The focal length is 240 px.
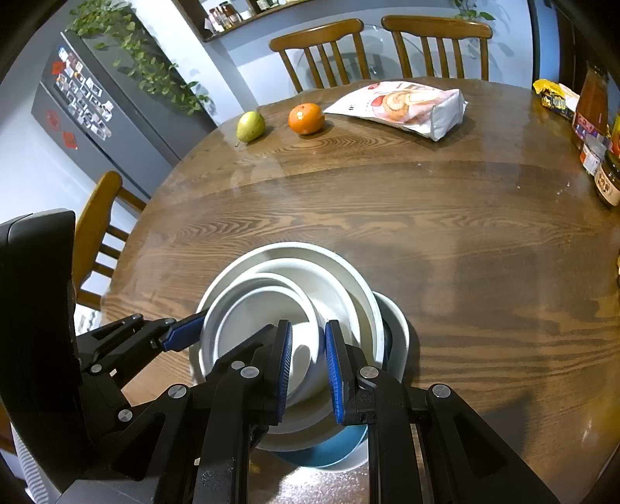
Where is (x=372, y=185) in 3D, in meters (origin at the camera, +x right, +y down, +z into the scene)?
(0.076, -0.094, 0.261)

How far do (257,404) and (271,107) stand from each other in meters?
0.603

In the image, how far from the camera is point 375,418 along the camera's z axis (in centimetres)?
5.9

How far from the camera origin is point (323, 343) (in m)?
0.113

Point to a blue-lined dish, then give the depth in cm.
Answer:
(333, 449), 12.7 cm

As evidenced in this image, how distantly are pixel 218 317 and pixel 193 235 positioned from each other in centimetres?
24.3

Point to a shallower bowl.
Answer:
[333, 278]

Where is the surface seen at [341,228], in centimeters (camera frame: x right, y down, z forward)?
(3.5, -3.9, 24.8)

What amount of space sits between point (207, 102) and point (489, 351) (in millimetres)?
1549

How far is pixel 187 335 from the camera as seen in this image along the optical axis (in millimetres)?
132

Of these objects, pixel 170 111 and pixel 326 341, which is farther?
pixel 170 111

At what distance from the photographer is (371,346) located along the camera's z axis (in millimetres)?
122

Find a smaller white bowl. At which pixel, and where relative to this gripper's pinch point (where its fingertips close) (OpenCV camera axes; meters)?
[263,306], offset (-0.029, -0.011, 0.020)

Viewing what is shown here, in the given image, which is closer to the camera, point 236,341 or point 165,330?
point 165,330

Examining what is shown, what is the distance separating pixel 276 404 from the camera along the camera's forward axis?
66mm

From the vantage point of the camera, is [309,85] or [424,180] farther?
[309,85]

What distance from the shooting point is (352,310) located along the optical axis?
0.415 feet

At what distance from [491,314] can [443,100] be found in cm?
25.7

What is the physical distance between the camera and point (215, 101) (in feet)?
3.478

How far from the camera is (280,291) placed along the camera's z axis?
13.4 centimetres
